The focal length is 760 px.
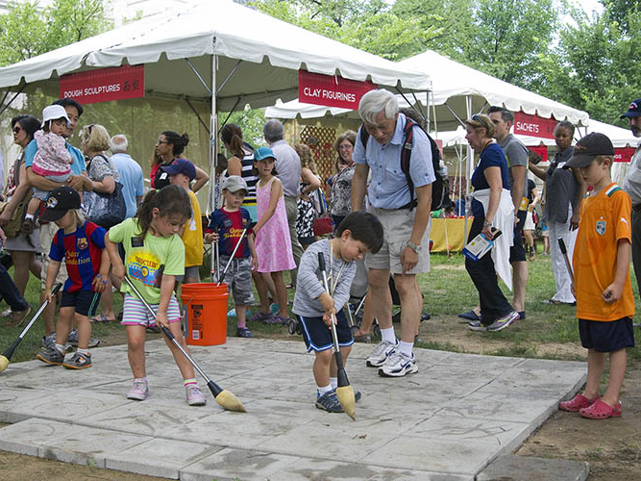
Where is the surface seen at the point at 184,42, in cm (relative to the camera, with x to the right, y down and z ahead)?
(-141, -205, 782)

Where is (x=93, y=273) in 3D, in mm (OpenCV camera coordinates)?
(-1607, 235, 5342)

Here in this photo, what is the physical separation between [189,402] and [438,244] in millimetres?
11883

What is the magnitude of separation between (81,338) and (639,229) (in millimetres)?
4767

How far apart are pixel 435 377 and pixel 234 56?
169 inches

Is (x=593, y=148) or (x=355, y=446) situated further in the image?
(x=593, y=148)

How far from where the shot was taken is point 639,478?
10.7 feet

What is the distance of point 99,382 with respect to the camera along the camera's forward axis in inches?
194

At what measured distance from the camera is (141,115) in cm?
1265

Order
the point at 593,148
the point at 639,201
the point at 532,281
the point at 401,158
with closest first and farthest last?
the point at 593,148 → the point at 401,158 → the point at 639,201 → the point at 532,281

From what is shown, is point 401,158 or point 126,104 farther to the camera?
point 126,104

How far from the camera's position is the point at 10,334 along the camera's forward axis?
682 centimetres

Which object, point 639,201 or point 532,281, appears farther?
point 532,281

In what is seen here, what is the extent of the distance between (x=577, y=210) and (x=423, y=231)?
384 cm

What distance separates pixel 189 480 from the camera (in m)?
3.19

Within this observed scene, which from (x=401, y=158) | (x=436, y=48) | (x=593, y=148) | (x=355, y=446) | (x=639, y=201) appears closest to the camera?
(x=355, y=446)

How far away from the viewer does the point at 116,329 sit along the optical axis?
23.8 ft

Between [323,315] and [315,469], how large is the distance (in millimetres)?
1126

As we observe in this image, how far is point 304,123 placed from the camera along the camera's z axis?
15678 mm

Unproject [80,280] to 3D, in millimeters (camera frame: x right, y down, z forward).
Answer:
(-1702, 283, 5342)

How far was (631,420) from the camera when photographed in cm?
417

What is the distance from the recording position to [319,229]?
7.23 metres

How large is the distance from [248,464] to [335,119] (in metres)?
13.5
